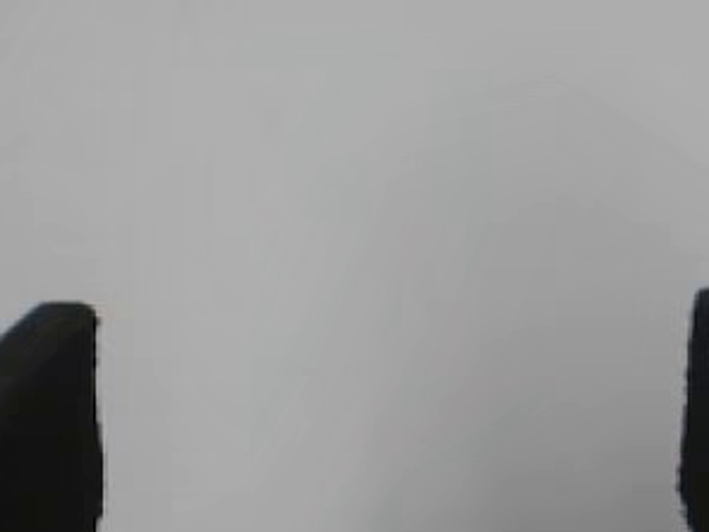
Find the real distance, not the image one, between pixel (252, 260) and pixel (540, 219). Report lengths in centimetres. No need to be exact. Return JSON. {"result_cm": 10}
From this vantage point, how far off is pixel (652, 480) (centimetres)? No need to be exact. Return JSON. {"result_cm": 36}
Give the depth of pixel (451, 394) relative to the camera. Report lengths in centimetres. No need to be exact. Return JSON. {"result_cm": 38}
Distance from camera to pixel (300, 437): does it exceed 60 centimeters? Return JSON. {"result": false}
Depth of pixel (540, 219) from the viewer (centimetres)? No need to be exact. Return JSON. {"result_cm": 41}
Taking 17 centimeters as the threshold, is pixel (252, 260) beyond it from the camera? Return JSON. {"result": true}
